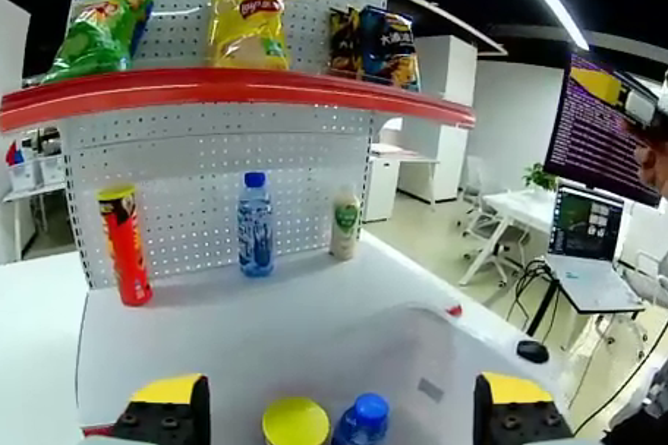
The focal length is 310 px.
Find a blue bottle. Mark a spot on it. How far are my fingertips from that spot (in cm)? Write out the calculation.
Where the fingertips would meet: pixel (334, 350), depth ≈ 12.4 cm
Blue bottle: pixel (254, 211), depth ≈ 56.1 cm
Ahead = object depth − fingertip depth = 56.1 − 12.4 = 43.7 cm
Right of the fingertips ≈ -15.9 cm
Down from the fingertips ≈ -8.7 cm
Distance = √(ahead² + right² + down²) = √(43.7² + (-15.9)² + (-8.7)²) = 47.3 cm
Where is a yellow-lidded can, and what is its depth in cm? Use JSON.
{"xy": [296, 425], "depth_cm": 27.5}
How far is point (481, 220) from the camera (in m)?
2.798
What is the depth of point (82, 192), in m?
0.432
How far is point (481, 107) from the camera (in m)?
4.648
